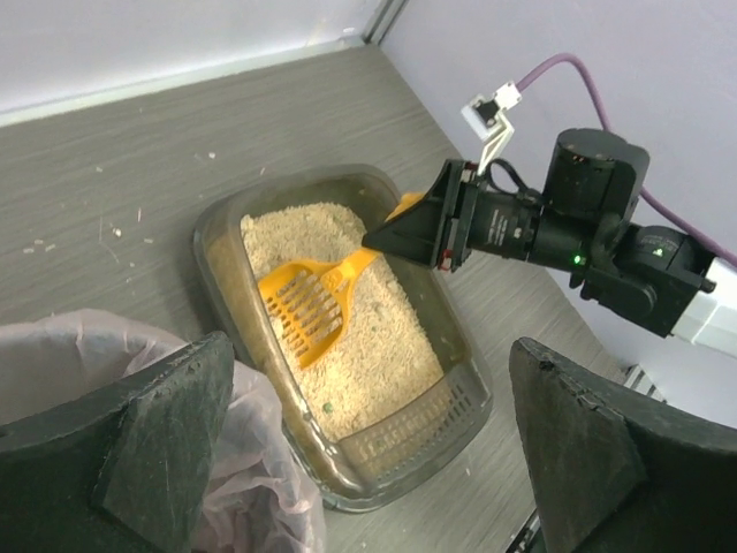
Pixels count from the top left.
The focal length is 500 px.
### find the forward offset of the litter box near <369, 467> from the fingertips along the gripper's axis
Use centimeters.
Still 8.5 centimeters.

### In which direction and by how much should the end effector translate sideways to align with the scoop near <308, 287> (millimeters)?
72 millimeters left.

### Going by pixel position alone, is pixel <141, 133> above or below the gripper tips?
Pixel <141, 133> appears above the gripper tips in the picture.

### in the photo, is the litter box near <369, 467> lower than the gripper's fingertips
Yes.

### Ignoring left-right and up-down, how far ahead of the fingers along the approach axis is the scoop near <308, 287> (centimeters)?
The scoop near <308, 287> is 25.7 centimeters ahead.

